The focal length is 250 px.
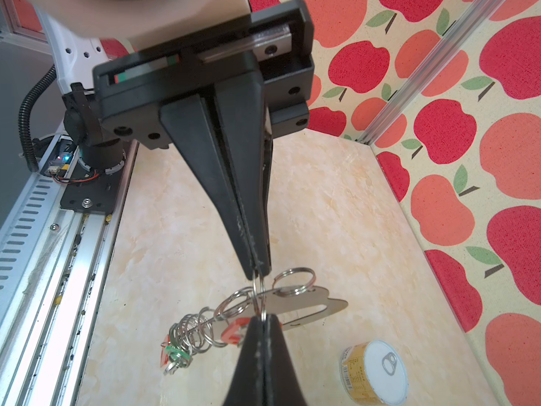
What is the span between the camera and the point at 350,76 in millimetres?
722

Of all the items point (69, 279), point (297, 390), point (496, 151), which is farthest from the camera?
point (496, 151)

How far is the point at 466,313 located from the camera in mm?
607

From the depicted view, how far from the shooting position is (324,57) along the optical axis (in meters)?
0.663

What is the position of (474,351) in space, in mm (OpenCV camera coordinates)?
(449, 307, 582)

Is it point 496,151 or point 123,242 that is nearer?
point 123,242

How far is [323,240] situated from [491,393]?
413 mm

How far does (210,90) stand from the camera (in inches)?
4.07

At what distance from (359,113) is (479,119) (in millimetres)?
324

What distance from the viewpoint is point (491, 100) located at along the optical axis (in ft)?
1.940

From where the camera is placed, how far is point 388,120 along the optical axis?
839 mm

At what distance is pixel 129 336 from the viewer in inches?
12.66

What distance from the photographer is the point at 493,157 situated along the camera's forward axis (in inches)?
22.88

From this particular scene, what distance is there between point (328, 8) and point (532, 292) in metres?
0.709

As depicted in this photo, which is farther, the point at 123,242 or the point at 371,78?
the point at 371,78

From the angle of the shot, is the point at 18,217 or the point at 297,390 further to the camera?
the point at 18,217

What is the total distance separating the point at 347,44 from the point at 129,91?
2.294ft

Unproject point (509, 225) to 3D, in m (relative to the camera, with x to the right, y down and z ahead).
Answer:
(0.511, 0.044, 0.550)

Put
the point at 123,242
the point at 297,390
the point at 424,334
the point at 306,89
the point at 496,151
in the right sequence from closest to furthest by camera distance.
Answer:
the point at 297,390 → the point at 306,89 → the point at 123,242 → the point at 424,334 → the point at 496,151

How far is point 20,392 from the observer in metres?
0.261

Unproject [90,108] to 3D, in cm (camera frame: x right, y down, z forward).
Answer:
(-24.5, -12.0, 31.9)

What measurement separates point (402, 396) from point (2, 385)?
480mm

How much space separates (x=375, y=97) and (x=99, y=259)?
0.833 m
